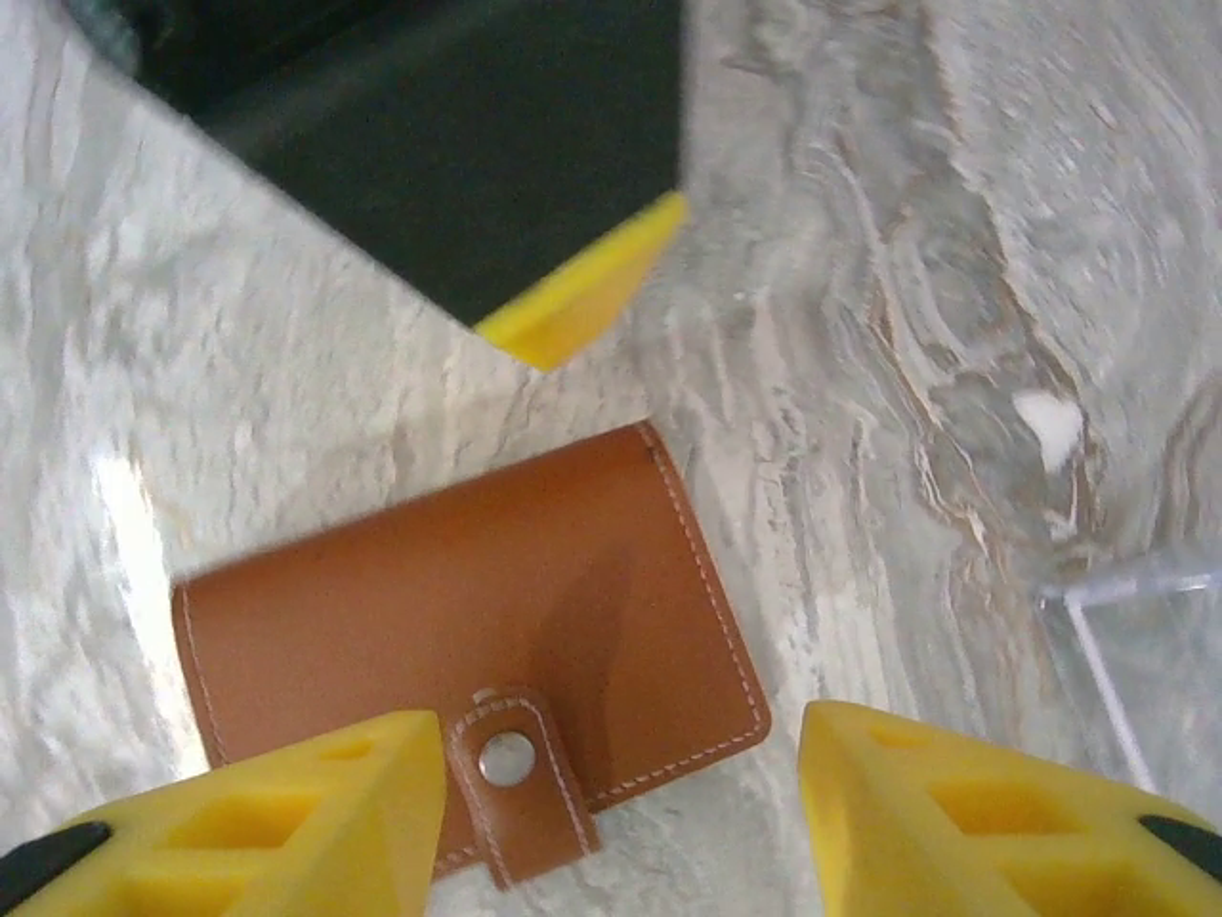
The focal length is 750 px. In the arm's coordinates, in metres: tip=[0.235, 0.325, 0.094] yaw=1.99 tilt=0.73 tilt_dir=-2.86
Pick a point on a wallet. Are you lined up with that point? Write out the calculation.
Wallet: at (541, 602)
Where the gripper would land if lowered straight down: (587, 719)
Error right in the image ≈ -0.010 m
Error up in the image ≈ 0.023 m
Image right, in the arm's axes = (cos(yaw), sin(yaw)) = (cos(1.99), sin(1.99)) = (-0.407, 0.913)
Image up, in the arm's axes = (-sin(yaw), cos(yaw)) = (-0.913, -0.407)
Move = error right · image right + error up · image up = -0.010 · (-0.407, 0.913) + 0.023 · (-0.913, -0.407) = (-0.017, -0.018) m
Goal = tip + move = (0.235, 0.325) + (-0.017, -0.018) = (0.218, 0.307) m
Length of the move = √((-0.017)² + (-0.018)²) = 0.025 m
Lined up (within 0.02 m)? 0.025 ≥ 0.02, so no
